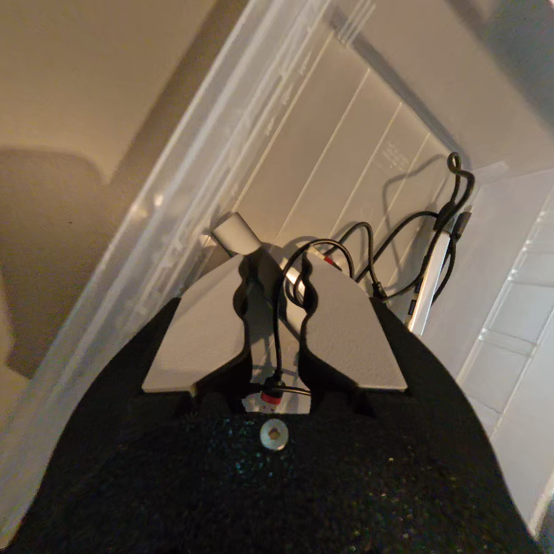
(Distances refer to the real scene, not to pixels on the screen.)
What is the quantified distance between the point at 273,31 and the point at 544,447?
21.3cm

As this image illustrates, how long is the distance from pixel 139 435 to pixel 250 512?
0.097 feet

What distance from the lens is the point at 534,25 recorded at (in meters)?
0.118

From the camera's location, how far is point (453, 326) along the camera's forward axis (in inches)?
6.91

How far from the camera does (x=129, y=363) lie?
6.7 centimetres

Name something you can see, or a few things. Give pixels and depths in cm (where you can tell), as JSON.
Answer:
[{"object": "black usb cable", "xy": [277, 317]}, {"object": "grey hub", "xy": [237, 233], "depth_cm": 14.4}, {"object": "clear plastic bin", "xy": [209, 125]}]

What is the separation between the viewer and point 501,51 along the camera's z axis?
0.132 meters

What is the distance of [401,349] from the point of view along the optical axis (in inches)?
2.82

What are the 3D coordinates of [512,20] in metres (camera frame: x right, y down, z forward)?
(0.122, -0.133, 0.120)

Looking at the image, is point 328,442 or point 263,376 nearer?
point 328,442

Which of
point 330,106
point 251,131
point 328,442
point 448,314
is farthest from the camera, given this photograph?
point 448,314

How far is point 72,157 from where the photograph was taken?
0.123 metres

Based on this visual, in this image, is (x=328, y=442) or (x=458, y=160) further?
(x=458, y=160)

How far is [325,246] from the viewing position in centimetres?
17.3

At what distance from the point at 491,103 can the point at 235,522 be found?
0.248 metres

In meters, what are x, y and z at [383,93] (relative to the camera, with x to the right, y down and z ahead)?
(0.079, -0.136, 0.172)

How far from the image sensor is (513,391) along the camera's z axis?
0.134 metres

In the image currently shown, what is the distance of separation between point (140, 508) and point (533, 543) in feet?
0.219
